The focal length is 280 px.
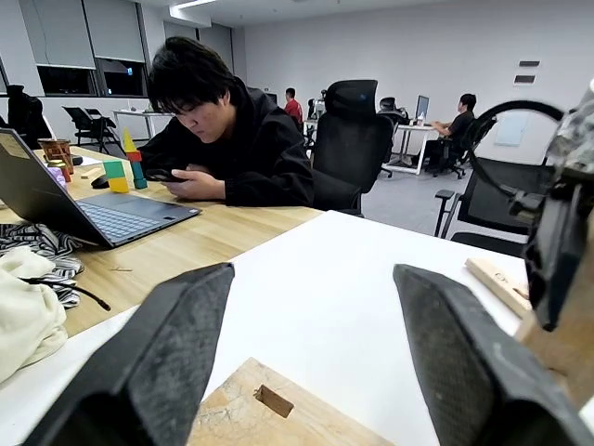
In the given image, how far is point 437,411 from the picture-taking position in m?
0.07

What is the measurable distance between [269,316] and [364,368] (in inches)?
5.26

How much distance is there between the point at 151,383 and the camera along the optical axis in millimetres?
57

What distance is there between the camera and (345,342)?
13.33 inches

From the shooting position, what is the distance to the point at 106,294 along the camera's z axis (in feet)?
1.29

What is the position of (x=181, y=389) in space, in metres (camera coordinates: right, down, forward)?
(-0.029, 0.034, 0.067)

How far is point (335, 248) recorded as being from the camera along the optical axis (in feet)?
1.80

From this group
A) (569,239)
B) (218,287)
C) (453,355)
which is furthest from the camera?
(569,239)

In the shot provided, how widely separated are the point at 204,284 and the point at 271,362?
0.26m

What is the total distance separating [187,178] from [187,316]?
2.424 feet

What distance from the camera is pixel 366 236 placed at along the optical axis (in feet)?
2.00

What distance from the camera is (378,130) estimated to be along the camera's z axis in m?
1.10

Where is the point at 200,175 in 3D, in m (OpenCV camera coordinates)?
(-0.276, -0.180, 0.734)

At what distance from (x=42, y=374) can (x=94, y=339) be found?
54 mm

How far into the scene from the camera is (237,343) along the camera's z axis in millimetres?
328

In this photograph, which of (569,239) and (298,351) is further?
(298,351)

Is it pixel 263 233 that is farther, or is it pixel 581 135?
pixel 263 233

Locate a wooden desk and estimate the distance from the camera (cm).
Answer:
(177,246), 52.5 cm

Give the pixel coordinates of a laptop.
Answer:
(83, 209)
